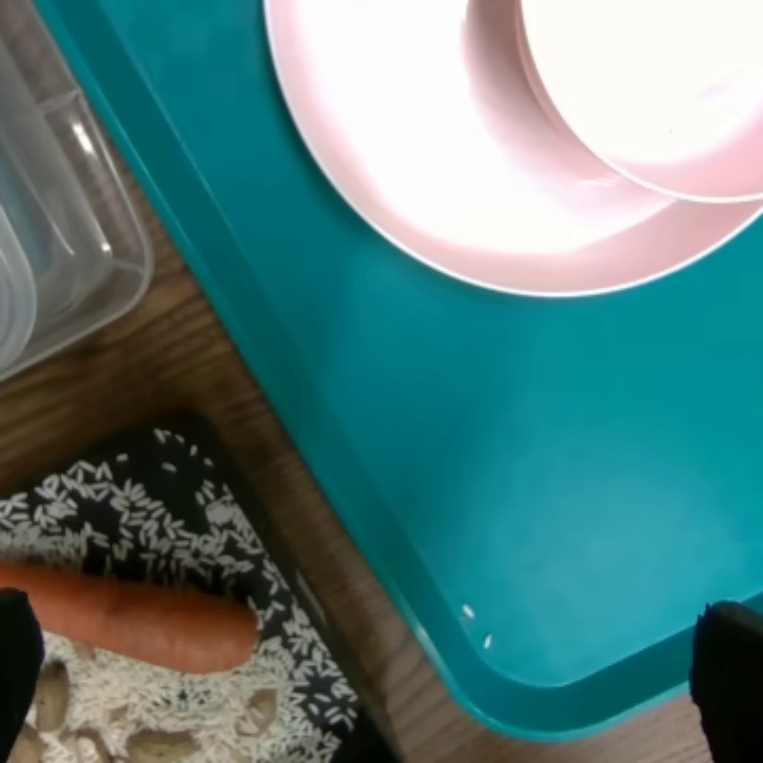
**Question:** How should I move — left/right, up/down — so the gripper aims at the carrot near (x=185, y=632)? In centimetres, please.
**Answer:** 6.5 cm left; 11.6 cm down

